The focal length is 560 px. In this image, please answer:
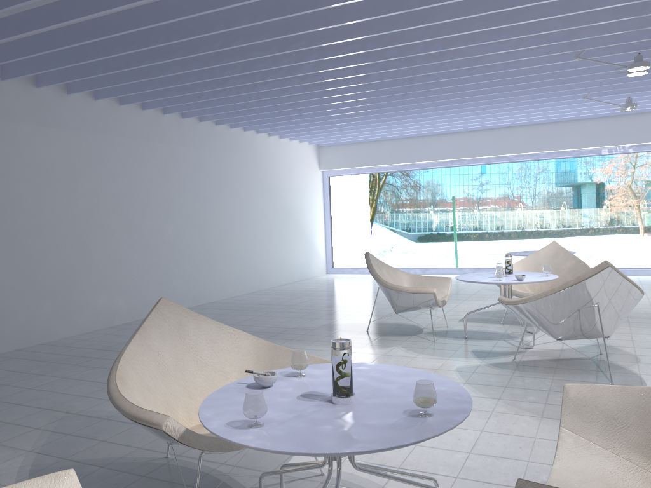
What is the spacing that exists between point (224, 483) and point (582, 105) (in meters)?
7.29

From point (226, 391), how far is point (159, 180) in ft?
18.0

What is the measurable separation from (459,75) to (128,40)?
318 cm

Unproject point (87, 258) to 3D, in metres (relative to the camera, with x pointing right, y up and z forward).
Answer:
(-2.50, -0.16, 5.93)

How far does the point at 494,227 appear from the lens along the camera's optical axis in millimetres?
11136

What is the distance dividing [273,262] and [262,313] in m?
2.66

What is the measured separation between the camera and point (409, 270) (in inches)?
404

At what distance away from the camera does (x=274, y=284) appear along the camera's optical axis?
30.4ft

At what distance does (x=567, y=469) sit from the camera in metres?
1.70

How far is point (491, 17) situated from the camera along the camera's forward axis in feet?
13.8

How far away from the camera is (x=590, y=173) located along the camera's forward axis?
33.9ft

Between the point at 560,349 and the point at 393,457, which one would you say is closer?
the point at 393,457

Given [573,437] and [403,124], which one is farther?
[403,124]

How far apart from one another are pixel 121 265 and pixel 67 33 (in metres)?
2.82

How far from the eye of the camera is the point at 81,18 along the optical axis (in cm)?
367

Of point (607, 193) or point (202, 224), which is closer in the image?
point (202, 224)

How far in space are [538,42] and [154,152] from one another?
4440 millimetres

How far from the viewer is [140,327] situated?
95.2 inches

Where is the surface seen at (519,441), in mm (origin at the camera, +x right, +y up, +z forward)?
(915, -930, 2656)

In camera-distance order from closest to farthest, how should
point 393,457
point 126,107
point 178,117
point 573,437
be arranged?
1. point 573,437
2. point 393,457
3. point 126,107
4. point 178,117

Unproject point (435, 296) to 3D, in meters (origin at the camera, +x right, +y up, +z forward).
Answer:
(0.92, -0.44, 4.69)

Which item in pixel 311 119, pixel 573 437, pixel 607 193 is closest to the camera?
pixel 573 437

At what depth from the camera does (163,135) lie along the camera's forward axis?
22.9 ft
